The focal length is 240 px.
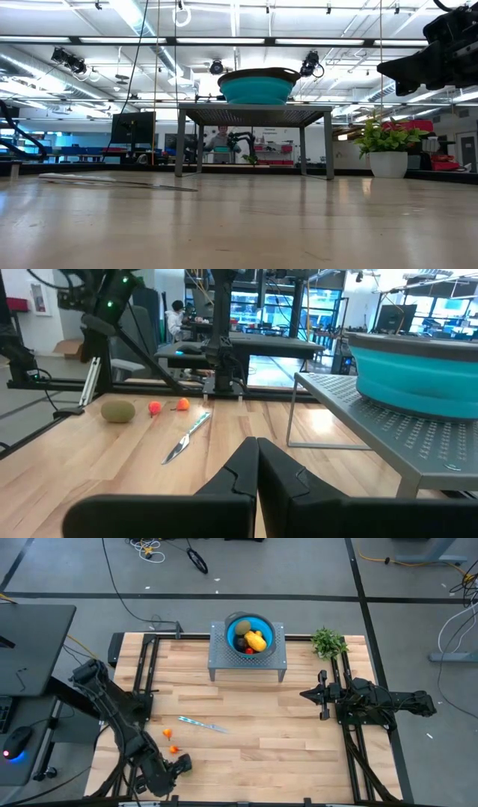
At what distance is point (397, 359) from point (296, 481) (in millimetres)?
235

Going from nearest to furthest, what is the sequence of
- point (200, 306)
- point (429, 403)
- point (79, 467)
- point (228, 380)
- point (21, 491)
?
1. point (429, 403)
2. point (21, 491)
3. point (79, 467)
4. point (228, 380)
5. point (200, 306)

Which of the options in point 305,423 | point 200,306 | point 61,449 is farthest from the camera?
point 200,306

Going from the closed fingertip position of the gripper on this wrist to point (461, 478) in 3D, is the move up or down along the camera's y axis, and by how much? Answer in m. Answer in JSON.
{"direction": "down", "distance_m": 0.032}

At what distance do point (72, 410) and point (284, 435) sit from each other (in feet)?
1.680

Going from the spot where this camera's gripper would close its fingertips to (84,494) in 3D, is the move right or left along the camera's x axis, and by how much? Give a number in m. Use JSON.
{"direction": "left", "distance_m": 0.223}

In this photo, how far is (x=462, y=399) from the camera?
238 mm

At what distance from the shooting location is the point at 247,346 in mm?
1093

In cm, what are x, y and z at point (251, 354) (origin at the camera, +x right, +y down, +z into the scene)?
(6.7, -23.3, 110.8)

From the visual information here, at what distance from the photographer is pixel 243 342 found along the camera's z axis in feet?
3.572

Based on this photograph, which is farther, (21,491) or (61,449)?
(61,449)

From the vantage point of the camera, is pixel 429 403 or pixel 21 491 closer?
pixel 429 403

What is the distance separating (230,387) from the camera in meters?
0.771

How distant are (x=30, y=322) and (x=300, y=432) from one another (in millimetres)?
4834

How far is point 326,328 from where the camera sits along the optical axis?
15.480ft

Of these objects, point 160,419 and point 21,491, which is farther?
point 160,419

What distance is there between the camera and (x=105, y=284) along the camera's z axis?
0.482m

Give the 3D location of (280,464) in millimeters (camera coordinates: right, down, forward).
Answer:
(14, 19, 76)

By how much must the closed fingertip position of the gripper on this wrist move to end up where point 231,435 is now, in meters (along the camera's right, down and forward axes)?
(-0.023, 0.049, 0.424)

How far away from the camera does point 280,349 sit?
1.109 m

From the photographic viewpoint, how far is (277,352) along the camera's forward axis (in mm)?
1113

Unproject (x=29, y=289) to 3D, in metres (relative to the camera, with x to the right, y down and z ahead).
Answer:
(-3.132, -1.746, 3.639)

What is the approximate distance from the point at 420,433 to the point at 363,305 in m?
5.211

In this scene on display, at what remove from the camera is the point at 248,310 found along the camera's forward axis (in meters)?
3.733

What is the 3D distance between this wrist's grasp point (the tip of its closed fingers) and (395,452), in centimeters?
14.4

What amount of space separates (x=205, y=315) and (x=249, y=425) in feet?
10.556
